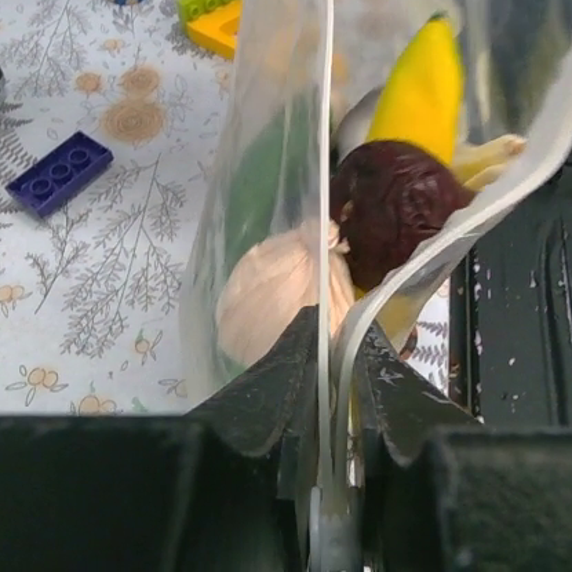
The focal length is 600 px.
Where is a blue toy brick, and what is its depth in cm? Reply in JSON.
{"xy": [72, 166], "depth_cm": 40.0}
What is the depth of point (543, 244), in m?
0.394
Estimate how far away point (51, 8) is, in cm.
49.6
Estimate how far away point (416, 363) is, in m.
0.346
